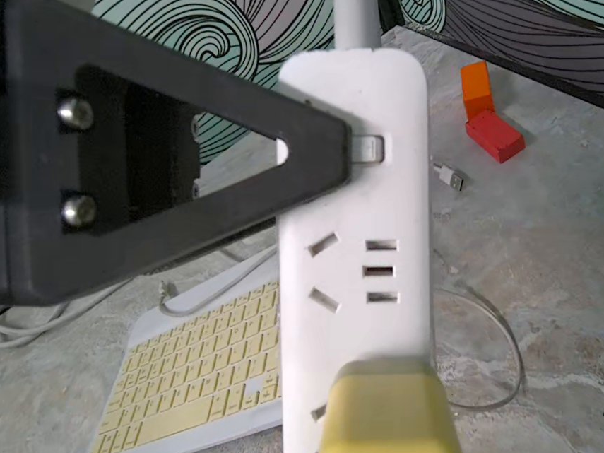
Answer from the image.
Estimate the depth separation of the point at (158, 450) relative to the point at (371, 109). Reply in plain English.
Roughly 0.290 m.
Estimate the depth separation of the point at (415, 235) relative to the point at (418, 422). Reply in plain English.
Roughly 0.035 m.
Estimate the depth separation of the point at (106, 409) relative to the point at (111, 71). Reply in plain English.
Roughly 0.351 m.
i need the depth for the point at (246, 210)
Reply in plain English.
About 0.120 m from the camera.
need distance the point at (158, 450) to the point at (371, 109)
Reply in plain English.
approx 0.374 m
